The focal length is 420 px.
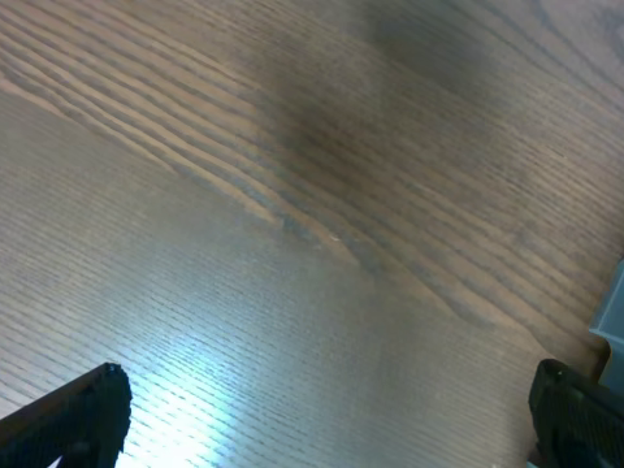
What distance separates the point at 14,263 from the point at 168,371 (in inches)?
4.70

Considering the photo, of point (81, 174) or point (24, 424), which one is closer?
point (24, 424)

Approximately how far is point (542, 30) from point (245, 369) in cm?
32.6

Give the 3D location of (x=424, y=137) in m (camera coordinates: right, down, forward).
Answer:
(0.080, -0.069, 0.297)

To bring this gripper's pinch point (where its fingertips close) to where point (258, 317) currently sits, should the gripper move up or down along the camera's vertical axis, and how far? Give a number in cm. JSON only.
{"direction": "down", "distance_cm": 2.2}

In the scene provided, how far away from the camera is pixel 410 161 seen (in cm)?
29.6

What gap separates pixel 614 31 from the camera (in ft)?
1.029

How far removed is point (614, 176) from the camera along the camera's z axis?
308 millimetres

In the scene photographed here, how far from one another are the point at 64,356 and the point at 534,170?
1.135ft

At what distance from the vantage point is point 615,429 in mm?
68

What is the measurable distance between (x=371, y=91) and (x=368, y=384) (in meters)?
0.203

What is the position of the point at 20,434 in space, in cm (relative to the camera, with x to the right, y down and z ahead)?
(-4.5, 3.1, 6.5)

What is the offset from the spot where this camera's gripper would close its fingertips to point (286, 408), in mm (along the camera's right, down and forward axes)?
(-18, 83, 186)

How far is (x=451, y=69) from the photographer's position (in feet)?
0.989

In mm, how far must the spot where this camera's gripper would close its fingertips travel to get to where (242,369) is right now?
199

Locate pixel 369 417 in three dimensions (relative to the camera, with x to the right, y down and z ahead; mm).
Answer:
(40, 125, 286)

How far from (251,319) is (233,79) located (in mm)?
162

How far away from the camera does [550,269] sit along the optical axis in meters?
0.301

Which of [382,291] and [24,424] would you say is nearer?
[24,424]

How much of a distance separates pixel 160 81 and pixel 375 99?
0.480ft

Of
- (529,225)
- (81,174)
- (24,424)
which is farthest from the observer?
(529,225)

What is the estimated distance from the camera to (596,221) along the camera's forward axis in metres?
0.306

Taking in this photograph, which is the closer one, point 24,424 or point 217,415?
point 24,424

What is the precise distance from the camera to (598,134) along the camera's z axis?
0.309 m

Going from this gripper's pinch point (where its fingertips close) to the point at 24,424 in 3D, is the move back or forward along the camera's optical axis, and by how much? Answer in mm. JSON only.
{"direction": "back", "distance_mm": 28}

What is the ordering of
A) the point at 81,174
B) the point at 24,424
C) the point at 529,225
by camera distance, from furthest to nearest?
the point at 529,225 > the point at 81,174 > the point at 24,424

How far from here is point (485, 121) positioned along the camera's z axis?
302mm
